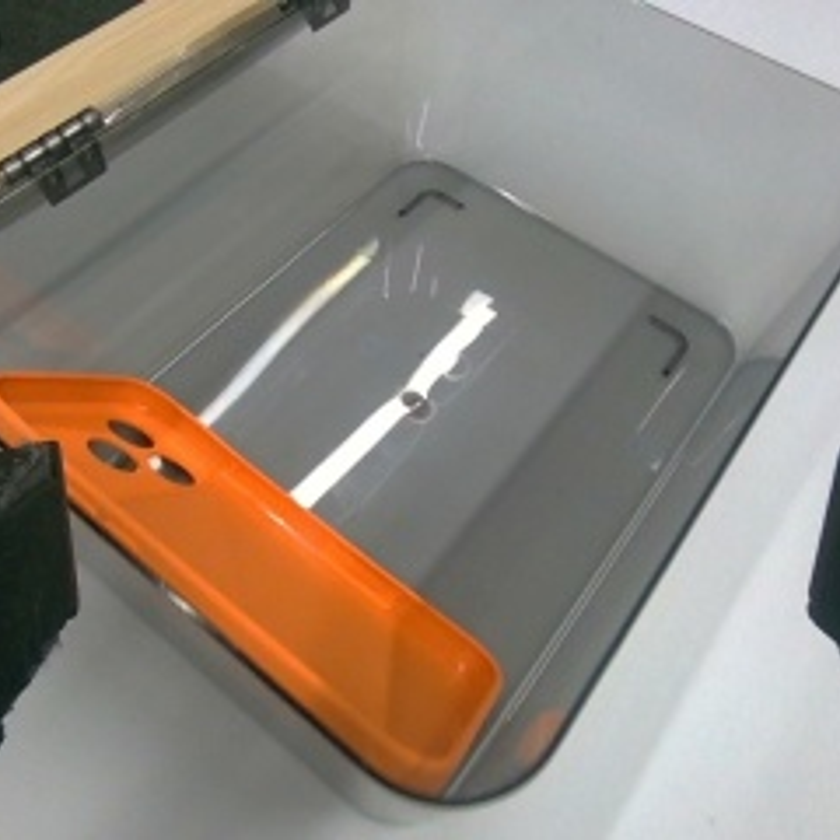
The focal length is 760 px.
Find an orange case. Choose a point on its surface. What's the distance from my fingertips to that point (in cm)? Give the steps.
Where the fingertips would meet: at (439, 470), depth: about 11.4 cm
Orange case: at (383, 670), depth: about 21.6 cm
Forward = object depth - fingertip depth = 21.6 - 11.4 = 10.2 cm
Right of the fingertips: about -0.7 cm
Down from the fingertips: about 6.3 cm
Distance = sqrt(forward^2 + right^2 + down^2) = sqrt(10.2^2 + (-0.7)^2 + 6.3^2) = 12.0 cm
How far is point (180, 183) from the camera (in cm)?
32.4
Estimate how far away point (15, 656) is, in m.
0.07
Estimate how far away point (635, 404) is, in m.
0.28
